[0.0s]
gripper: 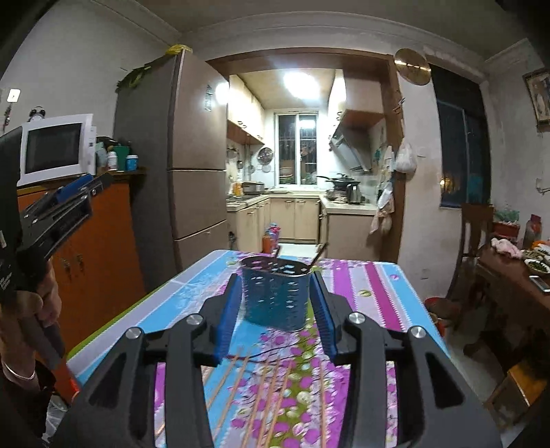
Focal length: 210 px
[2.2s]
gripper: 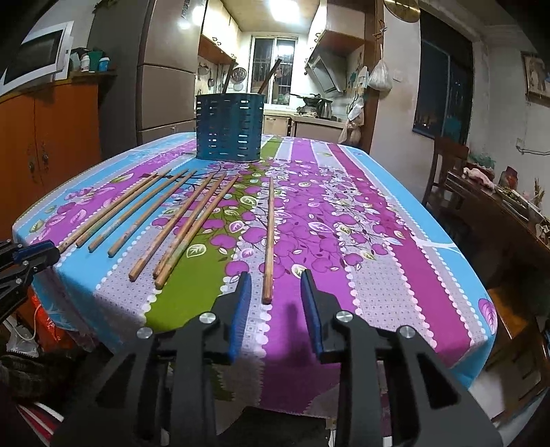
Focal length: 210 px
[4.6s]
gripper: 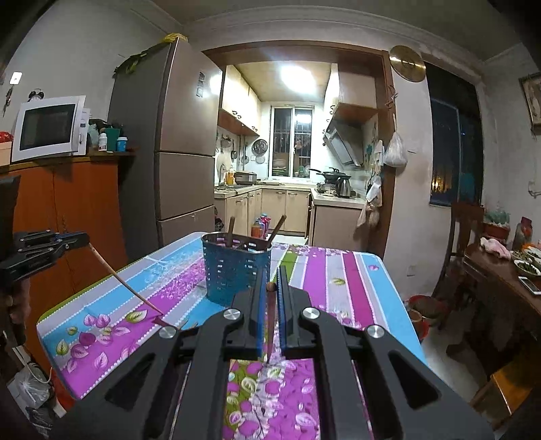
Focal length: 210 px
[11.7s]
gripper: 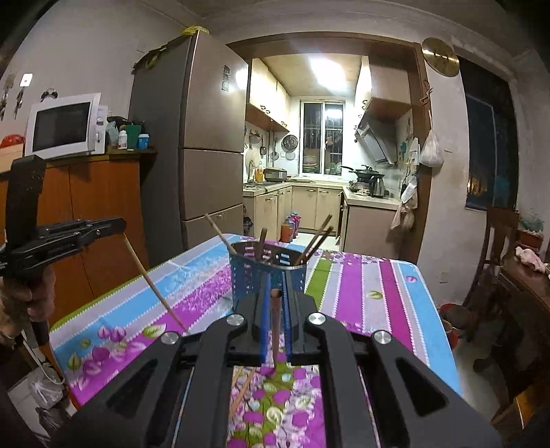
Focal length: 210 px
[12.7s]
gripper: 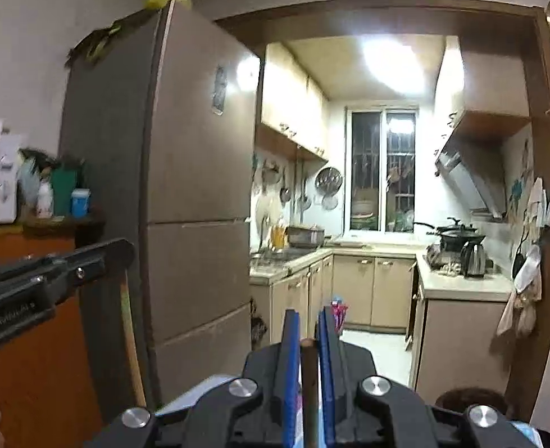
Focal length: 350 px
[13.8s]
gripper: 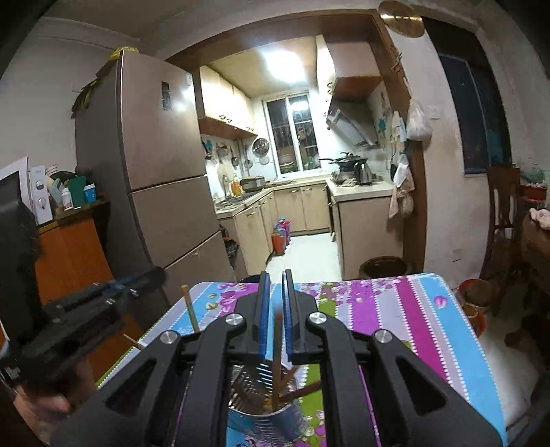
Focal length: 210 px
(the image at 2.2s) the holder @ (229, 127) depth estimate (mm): 372
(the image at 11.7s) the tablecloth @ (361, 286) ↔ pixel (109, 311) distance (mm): 631
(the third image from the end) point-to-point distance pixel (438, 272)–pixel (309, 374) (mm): 1583
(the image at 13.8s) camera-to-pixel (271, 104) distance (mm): 3102
